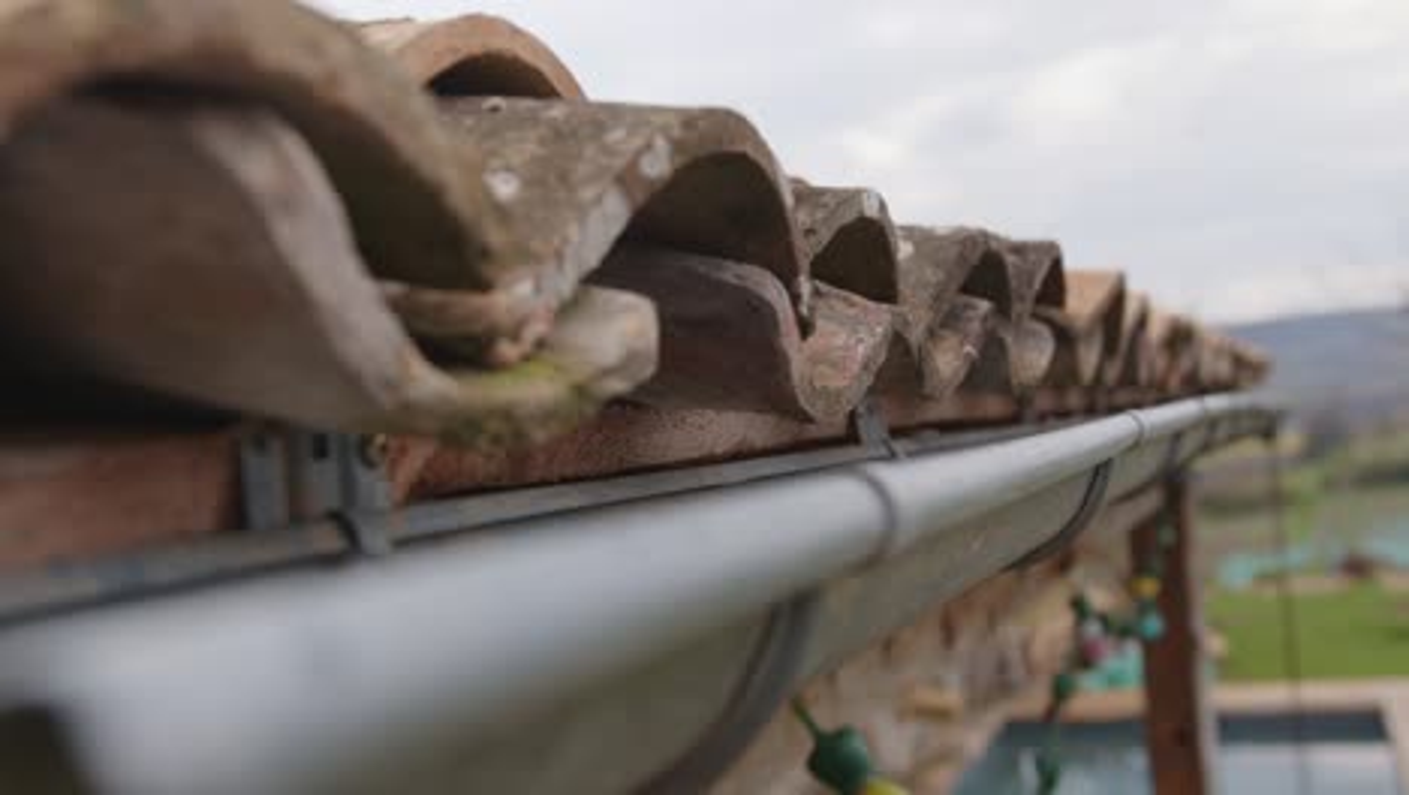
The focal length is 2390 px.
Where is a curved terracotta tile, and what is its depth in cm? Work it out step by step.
Position in the image: (615, 200)
Endpoints: (501, 206), (787, 185)
Size in pixels = sqrt((787 - 501)^2 + (206 - 185)^2) = 287 px
Physical size ≈ 13.7 cm
Depth = focal length * physical size / size in pixels = 2390 * 13.7 / 287 = 114.1 cm
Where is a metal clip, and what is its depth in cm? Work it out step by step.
Position in the image: (311, 480)
Endpoints: (242, 471), (389, 486)
Size in pixels = sqrt((389 - 242)^2 + (486 - 471)^2) = 148 px
Physical size ≈ 6.6 cm
Depth = focal length * physical size / size in pixels = 2390 * 6.6 / 148 = 106.6 cm
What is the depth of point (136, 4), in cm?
81.3
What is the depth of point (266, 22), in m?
0.852
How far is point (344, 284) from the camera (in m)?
0.886
